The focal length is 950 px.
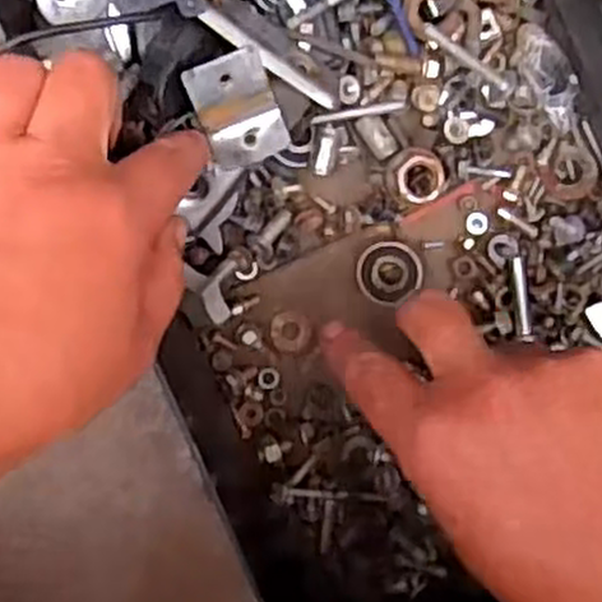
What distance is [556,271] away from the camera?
421 mm

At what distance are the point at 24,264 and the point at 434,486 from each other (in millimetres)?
144

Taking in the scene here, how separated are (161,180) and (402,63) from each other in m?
0.137

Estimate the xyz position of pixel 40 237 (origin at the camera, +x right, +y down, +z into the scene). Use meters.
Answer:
(-0.074, -0.019, 0.278)

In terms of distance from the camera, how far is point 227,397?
0.435m

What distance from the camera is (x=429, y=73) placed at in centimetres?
39.8

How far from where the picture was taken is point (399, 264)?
1.393ft

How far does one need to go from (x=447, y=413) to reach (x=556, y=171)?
0.521 feet

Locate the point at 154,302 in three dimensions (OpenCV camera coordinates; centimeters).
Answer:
(-4.7, 0.0, 31.9)

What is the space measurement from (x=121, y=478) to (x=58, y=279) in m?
0.197

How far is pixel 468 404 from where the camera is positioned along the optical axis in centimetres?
31.0

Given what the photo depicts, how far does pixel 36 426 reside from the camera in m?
0.277

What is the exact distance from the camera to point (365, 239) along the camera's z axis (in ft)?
1.403

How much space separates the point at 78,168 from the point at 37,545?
0.229 m

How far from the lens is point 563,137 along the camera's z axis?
41.7 centimetres

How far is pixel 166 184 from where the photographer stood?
0.321m

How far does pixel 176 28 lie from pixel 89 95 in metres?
0.071

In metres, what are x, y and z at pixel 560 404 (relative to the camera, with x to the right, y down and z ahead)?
(0.084, 0.033, 0.305)
